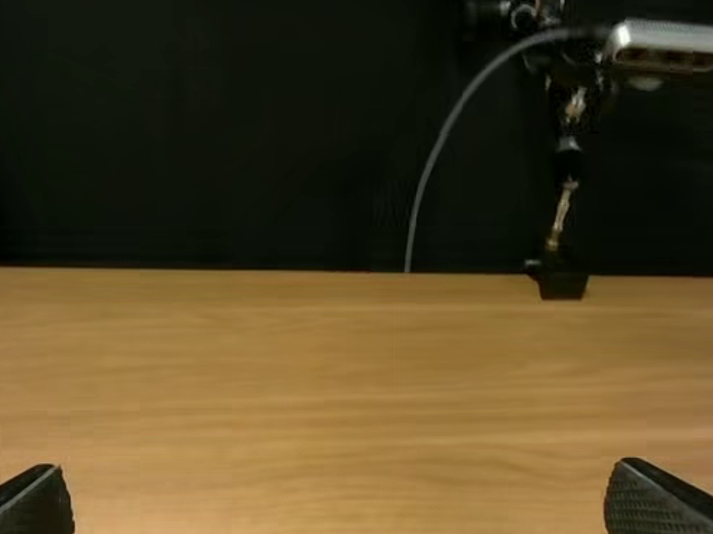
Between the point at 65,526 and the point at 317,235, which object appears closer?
the point at 65,526

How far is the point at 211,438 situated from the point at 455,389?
208 mm

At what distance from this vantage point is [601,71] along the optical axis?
46.9cm

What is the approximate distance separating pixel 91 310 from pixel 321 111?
320 millimetres

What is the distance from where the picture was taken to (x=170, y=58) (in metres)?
0.585

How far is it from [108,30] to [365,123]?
28.1 centimetres

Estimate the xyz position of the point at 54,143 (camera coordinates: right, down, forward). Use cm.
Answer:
(-34.1, -14.0, 62.2)

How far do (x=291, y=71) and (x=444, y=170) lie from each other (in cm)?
20.7

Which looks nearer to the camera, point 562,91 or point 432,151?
point 562,91

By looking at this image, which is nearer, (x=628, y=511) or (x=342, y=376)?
(x=628, y=511)

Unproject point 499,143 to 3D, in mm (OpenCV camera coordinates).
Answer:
(162, -141, 659)

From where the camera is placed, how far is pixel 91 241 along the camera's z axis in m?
0.686

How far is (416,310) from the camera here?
581mm

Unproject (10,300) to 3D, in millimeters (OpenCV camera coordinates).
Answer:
(-350, 33, 550)

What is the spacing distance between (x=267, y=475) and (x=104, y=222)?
16.67 inches

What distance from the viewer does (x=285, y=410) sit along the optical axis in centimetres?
45.0

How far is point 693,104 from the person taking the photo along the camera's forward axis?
674 millimetres

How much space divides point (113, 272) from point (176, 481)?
298 millimetres

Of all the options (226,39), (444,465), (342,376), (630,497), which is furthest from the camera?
(226,39)

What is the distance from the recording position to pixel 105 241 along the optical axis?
68.7 cm

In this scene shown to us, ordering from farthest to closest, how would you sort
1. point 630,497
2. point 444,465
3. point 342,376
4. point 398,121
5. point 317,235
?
point 317,235, point 398,121, point 342,376, point 444,465, point 630,497

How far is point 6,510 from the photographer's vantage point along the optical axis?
66mm

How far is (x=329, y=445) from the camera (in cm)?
42.3
